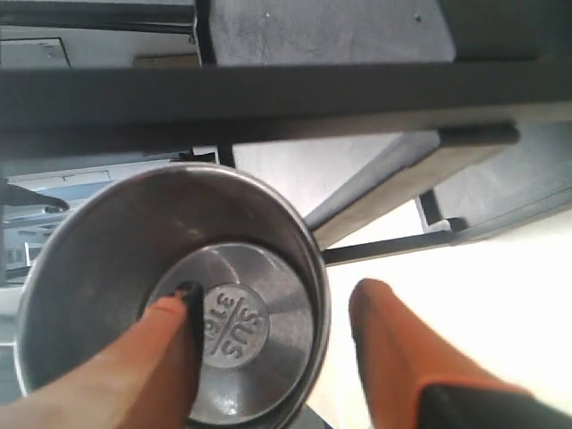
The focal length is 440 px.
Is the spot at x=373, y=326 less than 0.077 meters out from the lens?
Nope.
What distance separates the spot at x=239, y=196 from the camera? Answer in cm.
14.1
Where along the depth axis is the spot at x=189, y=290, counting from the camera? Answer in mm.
106
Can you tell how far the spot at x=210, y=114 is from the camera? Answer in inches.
2.7
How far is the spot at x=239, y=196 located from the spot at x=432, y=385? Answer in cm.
8.5
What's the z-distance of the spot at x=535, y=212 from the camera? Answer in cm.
26.6
